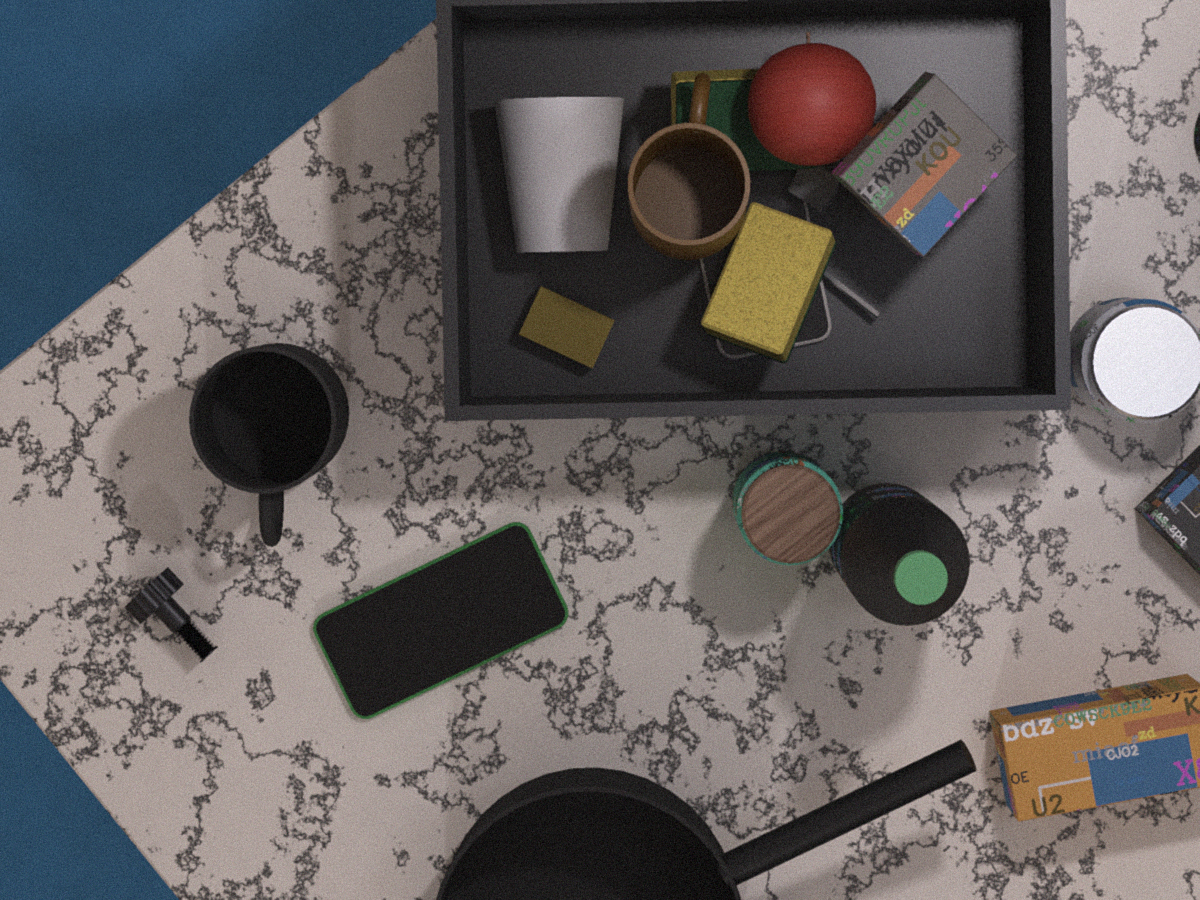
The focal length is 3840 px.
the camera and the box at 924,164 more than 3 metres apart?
no
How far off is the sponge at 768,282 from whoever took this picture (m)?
2.39 metres
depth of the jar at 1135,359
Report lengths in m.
2.37 metres
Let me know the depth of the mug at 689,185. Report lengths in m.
2.40 metres
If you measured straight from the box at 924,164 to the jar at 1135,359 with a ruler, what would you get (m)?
0.18 metres
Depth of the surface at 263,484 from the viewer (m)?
2.44 metres
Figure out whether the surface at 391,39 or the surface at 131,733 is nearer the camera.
the surface at 131,733
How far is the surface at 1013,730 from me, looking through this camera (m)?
2.43 metres
